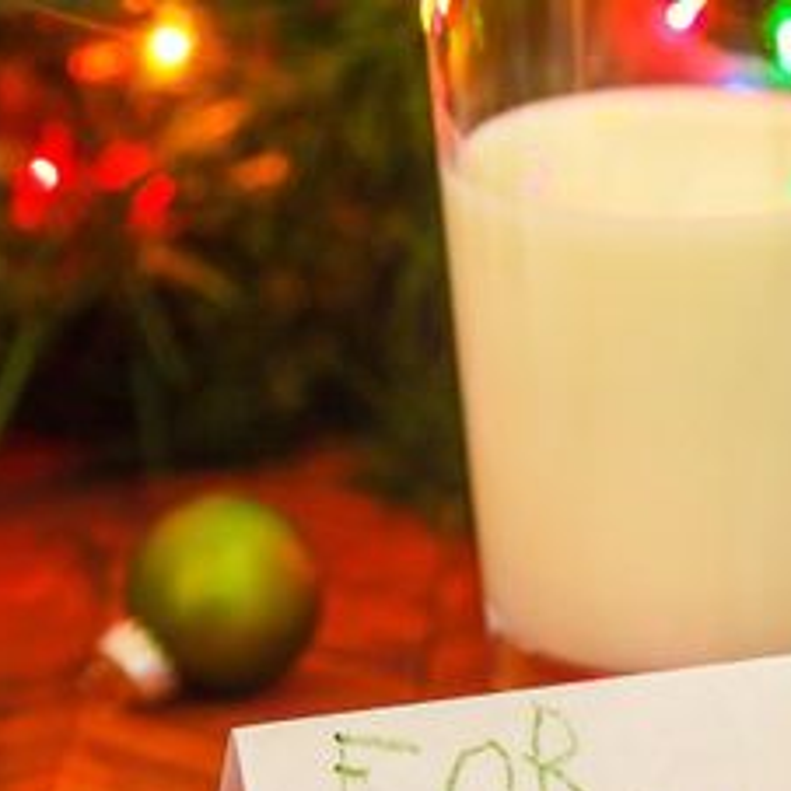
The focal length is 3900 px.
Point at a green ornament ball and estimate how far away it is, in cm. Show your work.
Position in the image: (225, 593)
Opposite edges: (183, 505), (267, 684)
Span in the image = sqrt((267 - 183)^2 + (684 - 505)^2) = 198 px
Physical span: about 3.3 cm
Distance = focal length * physical span / span in the image = 3900 * 3.3 / 198 = 65.0 cm
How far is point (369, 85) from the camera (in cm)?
73.4
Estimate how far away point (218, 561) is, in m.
0.654
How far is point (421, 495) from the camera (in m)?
0.758
